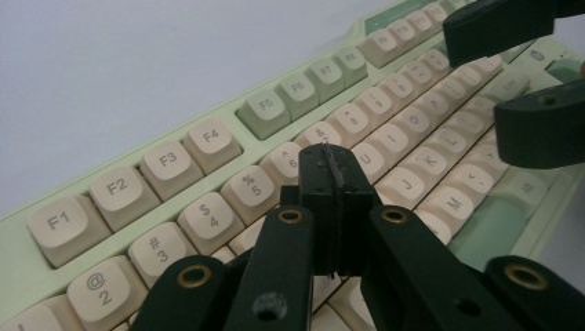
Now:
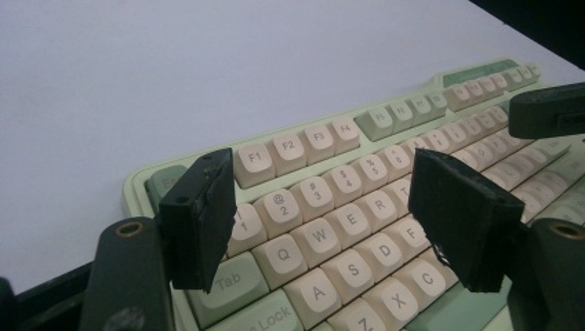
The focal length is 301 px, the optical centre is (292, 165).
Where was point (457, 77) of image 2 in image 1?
[384, 19]
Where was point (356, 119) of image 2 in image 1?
[238, 112]
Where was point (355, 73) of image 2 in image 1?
[263, 37]
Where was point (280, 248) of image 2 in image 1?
out of view
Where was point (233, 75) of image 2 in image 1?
[96, 75]
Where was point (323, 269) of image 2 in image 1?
out of view
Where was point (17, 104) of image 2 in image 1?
out of view
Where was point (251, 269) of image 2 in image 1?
out of view
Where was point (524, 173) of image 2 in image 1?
[472, 135]
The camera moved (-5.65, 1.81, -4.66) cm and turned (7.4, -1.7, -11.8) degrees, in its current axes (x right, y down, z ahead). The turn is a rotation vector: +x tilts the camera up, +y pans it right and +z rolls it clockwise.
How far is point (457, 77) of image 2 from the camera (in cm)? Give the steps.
Match in image 1: (384, 19)
Lens distortion: small
With the camera's turn undone = (384, 19) rotated by (-7.4, 1.7, 11.8) degrees = (412, 84)
Parallax in x = 412 - 457 = -45 px
Pixels from centre = 412 - 292 = 120 px
Depth = (focal length * move right - pixels from centre * move ahead) / parallax = (301 * (-5.65) - 120 * (-4.66)) / (-45) = (-1700.65 - (-559.2)) / (-45) = -1141.45 / (-45) = 25.4 cm
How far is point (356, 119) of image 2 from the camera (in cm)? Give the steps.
Match in image 1: (238, 112)
Lens distortion: small
With the camera's turn undone = (238, 112) rotated by (-7.4, 1.7, 11.8) degrees = (256, 143)
Parallax in x = 256 - 356 = -100 px
Pixels from centre = 256 - 292 = -36 px
Depth = (focal length * move right - pixels from centre * move ahead) / parallax = (301 * (-5.65) - (-36) * (-4.66)) / (-100) = (-1700.65 - 167.76) / (-100) = -1868.41 / (-100) = 18.7 cm
